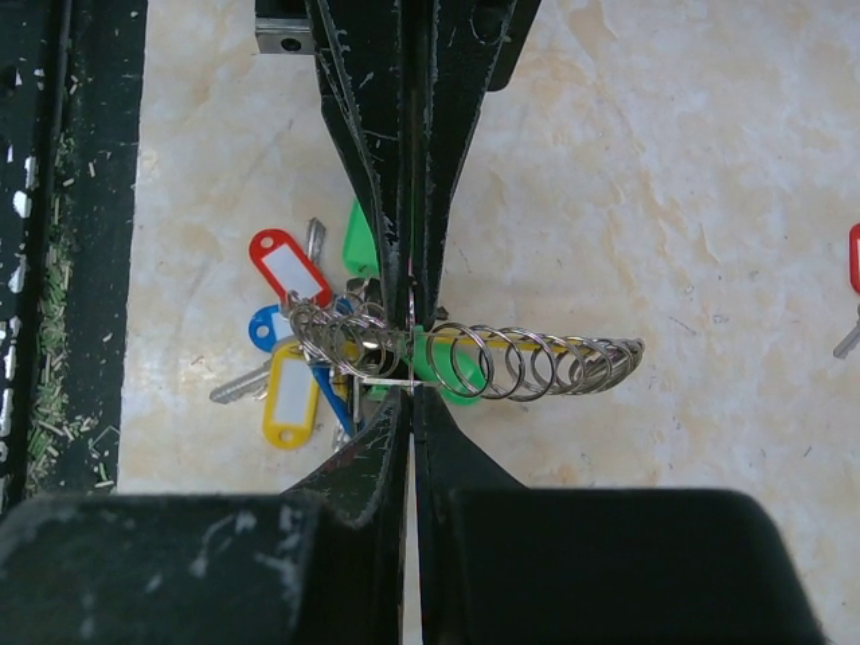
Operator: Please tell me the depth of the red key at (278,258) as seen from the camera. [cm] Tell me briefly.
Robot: Somewhere near 25.2 cm.
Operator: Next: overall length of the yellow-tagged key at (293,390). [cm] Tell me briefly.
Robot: About 4.4 cm.
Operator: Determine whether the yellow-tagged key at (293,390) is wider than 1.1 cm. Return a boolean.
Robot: true
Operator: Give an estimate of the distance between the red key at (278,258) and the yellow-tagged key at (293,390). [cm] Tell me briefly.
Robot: That's roughly 6.3 cm.
